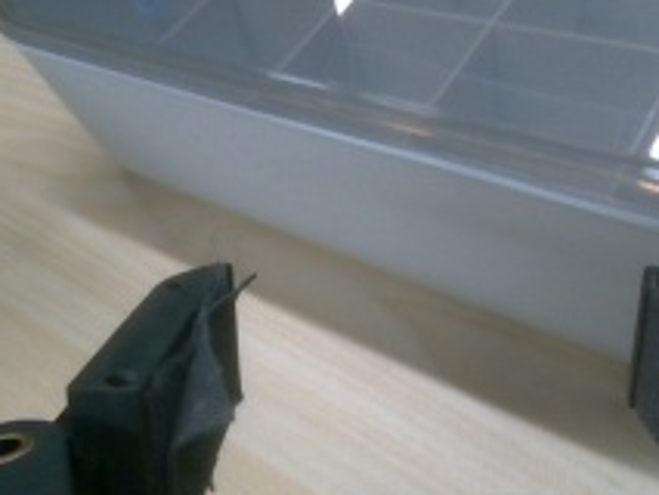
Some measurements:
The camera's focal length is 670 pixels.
> Looking at this photo, what's the depth of the surface at (29, 453)?
2.6 in
> What's the 3D distance the surface at (23, 264) to the surface at (536, 391)?
8.9 in
> How far does the camera sit from the surface at (601, 279)?
6.5 in
> How far away does the surface at (304, 314) sit from the point where this was shot?
9.8 in
> How far into the scene is the surface at (536, 391), counting from the camera?
8.1 in
> Between the surface at (629, 323) and the surface at (304, 314), how far is it?
4.5 in
> Ranking the surface at (23, 264) and the surface at (431, 208) by distance from the camera, which comes out farther?
The surface at (23, 264)
